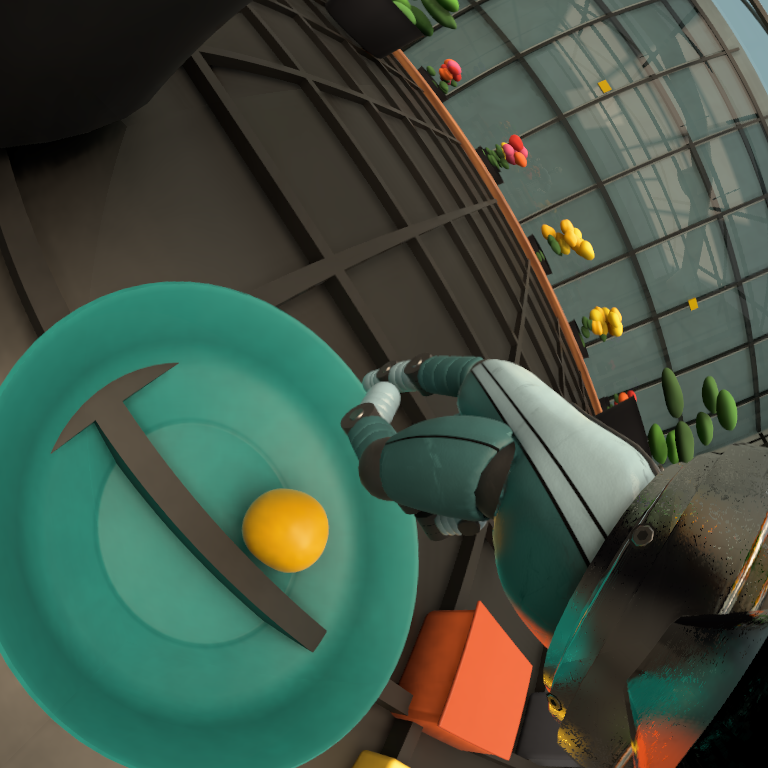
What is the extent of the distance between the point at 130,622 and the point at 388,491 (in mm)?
132

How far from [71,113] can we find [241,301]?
14.1 cm

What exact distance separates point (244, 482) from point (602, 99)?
4410mm

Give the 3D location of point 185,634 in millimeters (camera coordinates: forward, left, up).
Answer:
(133, 92, -116)

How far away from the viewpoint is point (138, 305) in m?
0.13

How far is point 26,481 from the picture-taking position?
0.09 m

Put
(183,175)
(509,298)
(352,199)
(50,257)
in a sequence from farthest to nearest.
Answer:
(509,298) > (352,199) > (183,175) > (50,257)

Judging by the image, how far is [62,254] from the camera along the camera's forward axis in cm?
14.4

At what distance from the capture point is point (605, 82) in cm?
247.1

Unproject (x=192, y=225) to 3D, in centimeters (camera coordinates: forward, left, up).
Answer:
(22.3, 13.2, 10.9)

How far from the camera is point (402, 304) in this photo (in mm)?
424

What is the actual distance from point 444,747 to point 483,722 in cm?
7.2

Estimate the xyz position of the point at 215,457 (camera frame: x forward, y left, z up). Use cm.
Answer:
(18.4, 8.8, -3.9)

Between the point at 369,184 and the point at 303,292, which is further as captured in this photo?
the point at 369,184

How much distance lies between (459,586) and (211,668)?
0.23 m

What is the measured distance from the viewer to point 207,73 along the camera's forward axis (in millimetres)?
247

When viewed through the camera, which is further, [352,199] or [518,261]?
[518,261]

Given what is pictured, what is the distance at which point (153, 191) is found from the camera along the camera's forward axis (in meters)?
0.20

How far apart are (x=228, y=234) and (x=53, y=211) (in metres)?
0.13

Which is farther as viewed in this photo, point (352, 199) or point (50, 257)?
point (352, 199)

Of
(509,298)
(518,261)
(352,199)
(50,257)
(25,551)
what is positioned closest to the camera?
(25,551)

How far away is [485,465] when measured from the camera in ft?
0.26

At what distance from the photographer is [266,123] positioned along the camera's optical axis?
1.088ft
